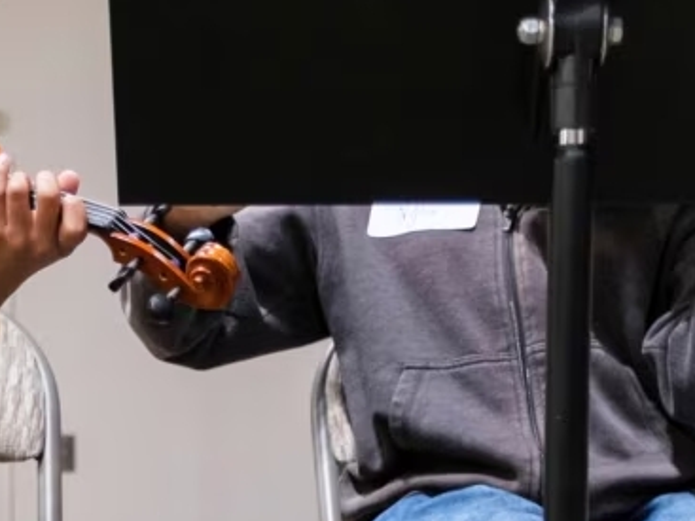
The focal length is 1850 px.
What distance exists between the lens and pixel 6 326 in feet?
6.12

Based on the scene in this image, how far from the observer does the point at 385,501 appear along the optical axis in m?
1.62

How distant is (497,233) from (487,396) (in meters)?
0.15

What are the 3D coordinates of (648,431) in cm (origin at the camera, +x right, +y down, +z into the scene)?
(25, 14, 159)

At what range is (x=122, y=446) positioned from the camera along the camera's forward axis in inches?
151

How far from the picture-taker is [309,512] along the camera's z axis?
385cm

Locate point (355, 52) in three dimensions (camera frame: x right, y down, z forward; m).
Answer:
(0.00, -0.12, 1.08)

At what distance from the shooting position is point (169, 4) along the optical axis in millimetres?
1058

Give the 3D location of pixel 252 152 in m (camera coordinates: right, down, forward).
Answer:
(-0.06, -0.06, 1.10)

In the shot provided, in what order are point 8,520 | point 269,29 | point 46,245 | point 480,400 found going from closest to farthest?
point 269,29, point 46,245, point 480,400, point 8,520

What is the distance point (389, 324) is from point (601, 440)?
206mm

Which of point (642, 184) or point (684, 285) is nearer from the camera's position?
point (642, 184)

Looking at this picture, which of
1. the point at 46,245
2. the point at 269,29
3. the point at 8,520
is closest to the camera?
the point at 269,29

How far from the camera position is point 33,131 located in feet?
12.5

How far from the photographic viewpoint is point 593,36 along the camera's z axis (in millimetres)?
1046

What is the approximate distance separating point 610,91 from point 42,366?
34.7 inches

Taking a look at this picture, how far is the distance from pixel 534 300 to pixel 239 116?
56 centimetres

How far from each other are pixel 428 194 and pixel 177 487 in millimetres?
2833

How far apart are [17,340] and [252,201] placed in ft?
2.60

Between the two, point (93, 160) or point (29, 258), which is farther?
point (93, 160)

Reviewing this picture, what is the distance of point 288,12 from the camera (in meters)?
1.07

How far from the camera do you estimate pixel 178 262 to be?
1462 mm

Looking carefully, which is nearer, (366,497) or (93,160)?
(366,497)
